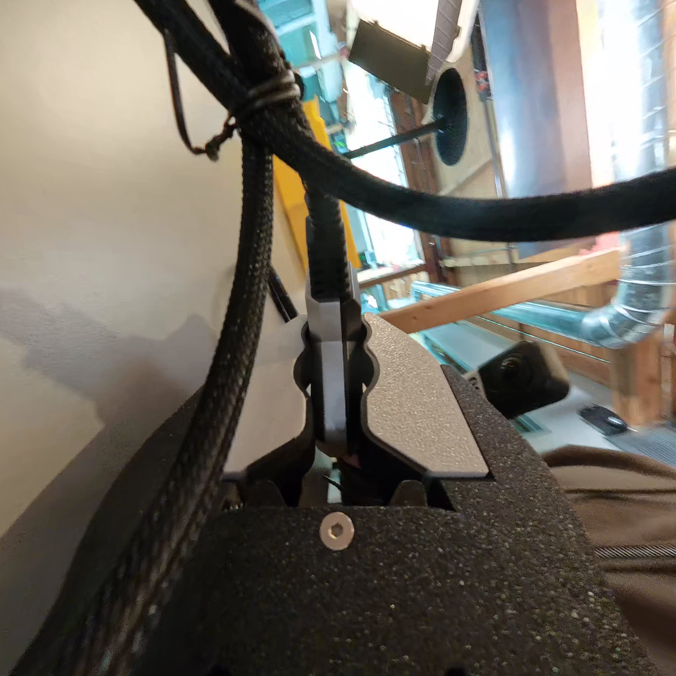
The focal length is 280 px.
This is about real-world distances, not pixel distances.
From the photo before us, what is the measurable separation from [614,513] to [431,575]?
1.036 feet

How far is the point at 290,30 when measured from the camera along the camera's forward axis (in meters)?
4.501

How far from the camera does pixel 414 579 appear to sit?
1.74 inches

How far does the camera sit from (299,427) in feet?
0.239

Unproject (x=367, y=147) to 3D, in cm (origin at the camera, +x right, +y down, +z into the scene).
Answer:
(15.0, -99.4, 148.7)

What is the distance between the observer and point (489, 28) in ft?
5.585

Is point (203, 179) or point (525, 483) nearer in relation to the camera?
point (525, 483)

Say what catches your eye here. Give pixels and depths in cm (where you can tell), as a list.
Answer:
- thick black cable [475,215]
- flat black switch box [331,369]: 9.8 cm
- black braided cable [325,241]

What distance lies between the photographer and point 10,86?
3.34 inches

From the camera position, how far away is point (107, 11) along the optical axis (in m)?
0.145

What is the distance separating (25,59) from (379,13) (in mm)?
759

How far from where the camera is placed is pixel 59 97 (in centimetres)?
10.1

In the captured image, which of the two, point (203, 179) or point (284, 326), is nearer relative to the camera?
point (284, 326)

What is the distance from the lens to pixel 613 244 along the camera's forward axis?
183.3 centimetres

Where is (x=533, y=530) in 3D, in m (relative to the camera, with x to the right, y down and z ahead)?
(0.036, 0.036, 0.053)

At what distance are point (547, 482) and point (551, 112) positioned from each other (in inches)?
101.67

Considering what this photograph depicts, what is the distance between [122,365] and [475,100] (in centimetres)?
521.9

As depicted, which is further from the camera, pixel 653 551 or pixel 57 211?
pixel 653 551
